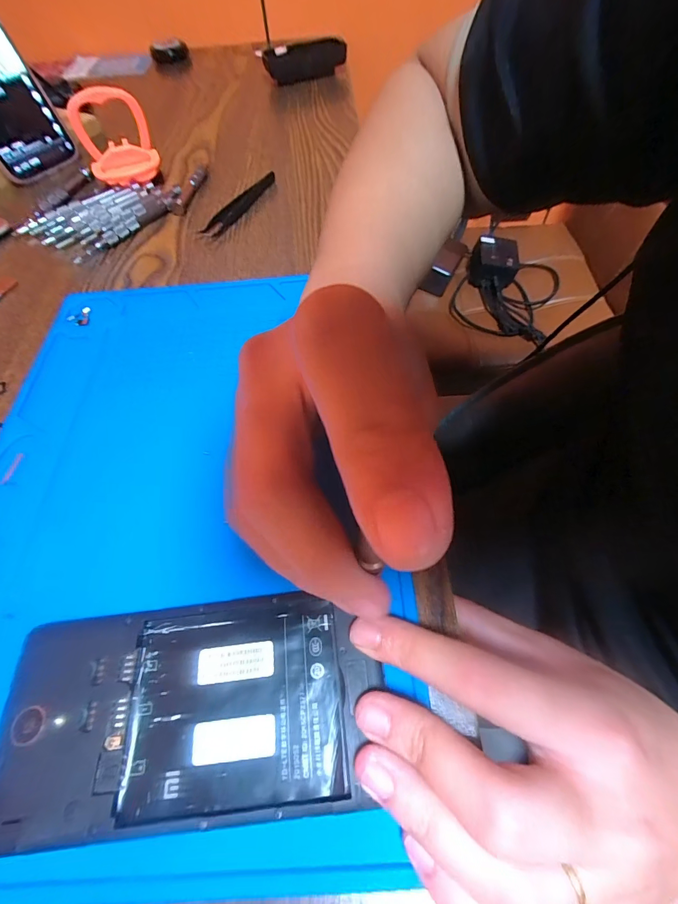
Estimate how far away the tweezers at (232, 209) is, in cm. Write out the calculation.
Opposite edges: (200, 234), (274, 173)
Real size parallel to the image plane ≈ 8.8 cm
Size in the image = √((274 − 200)² + (234 − 173)²) = 96 px
Focal length ≈ 380 px
Depth = focal length × real size ÷ size in the image = 380 × 8.8 ÷ 96 = 34.8 cm
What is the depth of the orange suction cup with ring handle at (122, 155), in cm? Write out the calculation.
Opposite edges: (93, 86), (140, 185)
Real size parallel to the image plane ≈ 10.1 cm
Size in the image = √((140 − 93)² + (185 − 86)²) = 110 px
Depth = focal length × real size ÷ size in the image = 380 × 10.1 ÷ 110 = 34.9 cm
